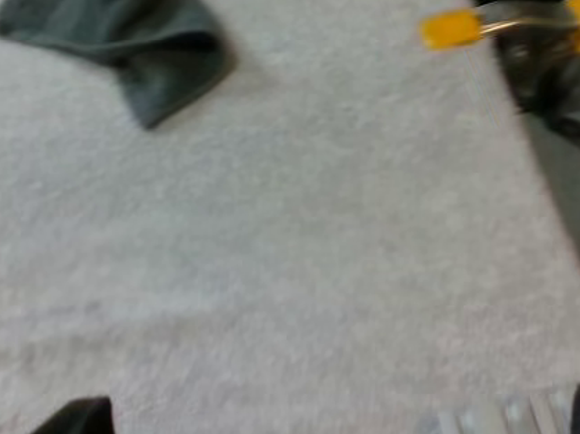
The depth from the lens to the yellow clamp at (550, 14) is 21 inches.
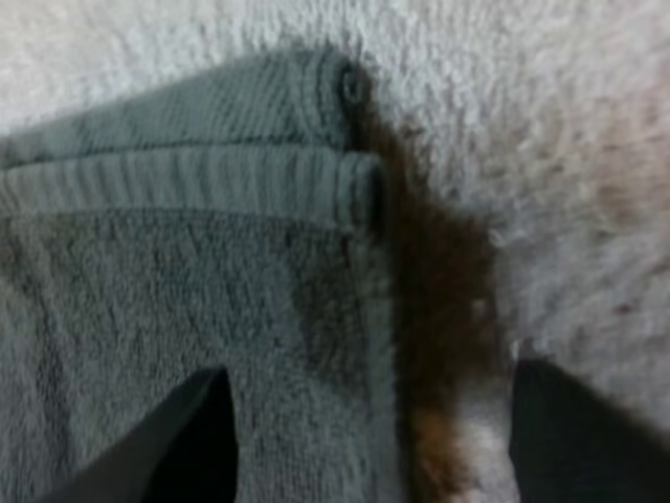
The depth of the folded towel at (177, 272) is 6 inches.
